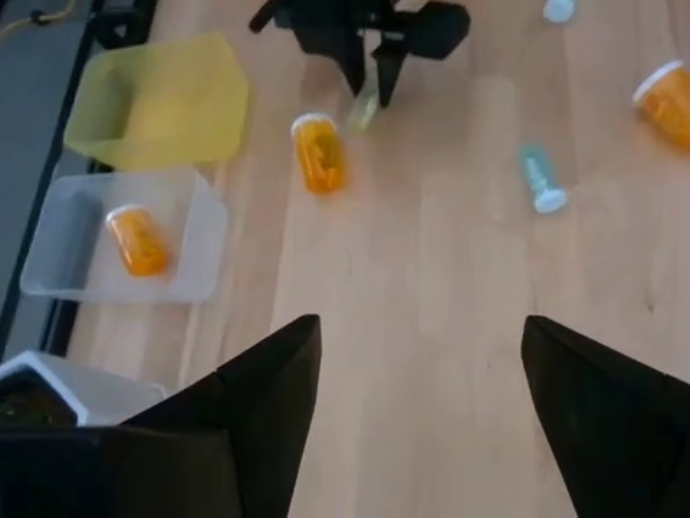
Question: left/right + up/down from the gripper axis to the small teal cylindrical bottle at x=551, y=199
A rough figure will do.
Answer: 5 inches right, 1 inch down

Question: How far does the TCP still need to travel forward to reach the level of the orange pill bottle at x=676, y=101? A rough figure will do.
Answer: 12 inches

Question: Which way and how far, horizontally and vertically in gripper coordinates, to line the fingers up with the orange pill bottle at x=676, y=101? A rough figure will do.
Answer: 9 inches right / 2 inches up

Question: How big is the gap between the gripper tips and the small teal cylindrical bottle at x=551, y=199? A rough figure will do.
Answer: 13 inches

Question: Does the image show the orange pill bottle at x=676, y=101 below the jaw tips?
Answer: no

